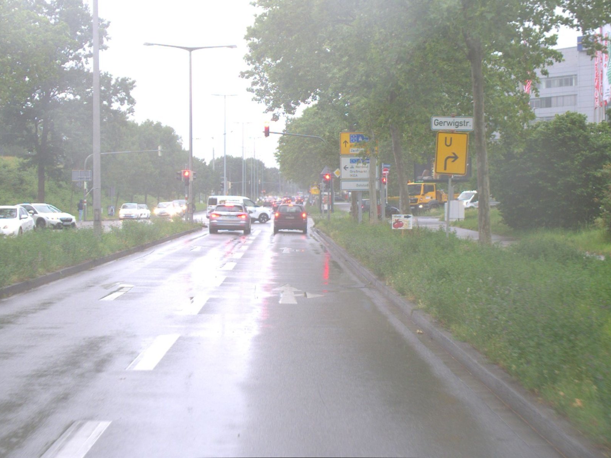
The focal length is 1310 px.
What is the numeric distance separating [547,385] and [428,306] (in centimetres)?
794

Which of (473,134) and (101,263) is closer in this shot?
(473,134)

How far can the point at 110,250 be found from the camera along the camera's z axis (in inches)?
1224

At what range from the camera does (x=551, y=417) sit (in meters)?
8.91

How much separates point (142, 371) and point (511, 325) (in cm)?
329

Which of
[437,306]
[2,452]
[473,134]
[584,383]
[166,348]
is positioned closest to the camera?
[2,452]

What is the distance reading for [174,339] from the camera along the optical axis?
14327 millimetres

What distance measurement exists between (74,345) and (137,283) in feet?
32.5

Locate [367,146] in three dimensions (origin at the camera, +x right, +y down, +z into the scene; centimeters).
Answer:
(311, -411, 6590)

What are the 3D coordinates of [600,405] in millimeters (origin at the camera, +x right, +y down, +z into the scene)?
(1940, 1151, 8615)

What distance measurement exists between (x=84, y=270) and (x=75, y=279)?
212cm

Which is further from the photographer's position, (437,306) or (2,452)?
(437,306)

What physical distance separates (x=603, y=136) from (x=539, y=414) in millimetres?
46981

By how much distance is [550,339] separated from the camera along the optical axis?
10451mm

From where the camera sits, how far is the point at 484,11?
20697 millimetres

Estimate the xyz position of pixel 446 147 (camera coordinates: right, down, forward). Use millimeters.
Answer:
(2483, -1424, 22966)

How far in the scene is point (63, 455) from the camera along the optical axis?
312 inches

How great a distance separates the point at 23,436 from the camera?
8.50 meters

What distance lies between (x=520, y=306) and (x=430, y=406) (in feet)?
39.6

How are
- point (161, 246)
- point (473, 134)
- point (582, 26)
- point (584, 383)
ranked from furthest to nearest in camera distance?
point (161, 246) → point (582, 26) → point (473, 134) → point (584, 383)

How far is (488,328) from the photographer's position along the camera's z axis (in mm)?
11678

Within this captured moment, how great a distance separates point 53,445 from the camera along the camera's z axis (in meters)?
8.26

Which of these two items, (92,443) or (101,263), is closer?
(92,443)
